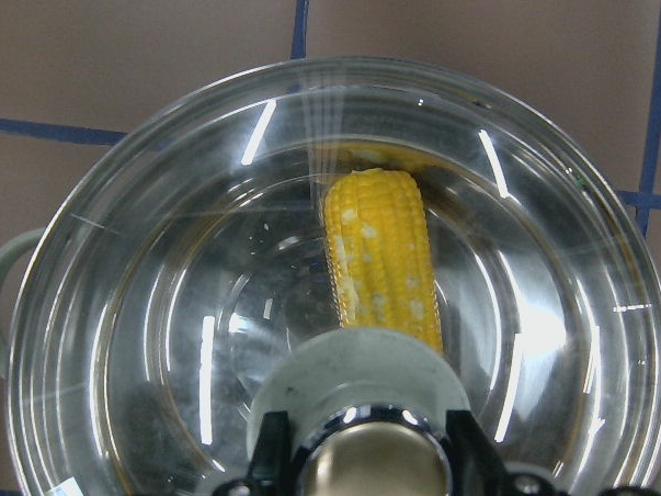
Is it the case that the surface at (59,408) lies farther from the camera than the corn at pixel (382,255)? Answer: No.
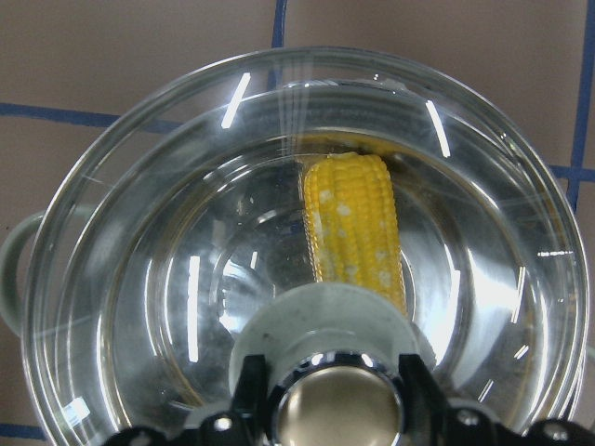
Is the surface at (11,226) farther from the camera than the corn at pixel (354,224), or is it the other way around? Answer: Probably the surface at (11,226).
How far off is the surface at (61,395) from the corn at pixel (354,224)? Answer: They're about 15.7 cm apart.
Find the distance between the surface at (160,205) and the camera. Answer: 21.0 cm.
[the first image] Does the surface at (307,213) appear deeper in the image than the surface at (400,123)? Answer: Yes.
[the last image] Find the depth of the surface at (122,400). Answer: Close to 20.8 cm.
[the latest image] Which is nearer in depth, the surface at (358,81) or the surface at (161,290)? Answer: The surface at (358,81) is closer to the camera.
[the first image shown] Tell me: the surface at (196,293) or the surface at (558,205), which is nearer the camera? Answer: the surface at (558,205)
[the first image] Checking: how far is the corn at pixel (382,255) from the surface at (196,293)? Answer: Around 9.8 cm, point to point.
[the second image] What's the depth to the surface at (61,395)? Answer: The camera is 18.7 cm from the surface at (61,395).
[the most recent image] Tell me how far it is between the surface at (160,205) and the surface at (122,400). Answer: I'd say 9.7 cm.
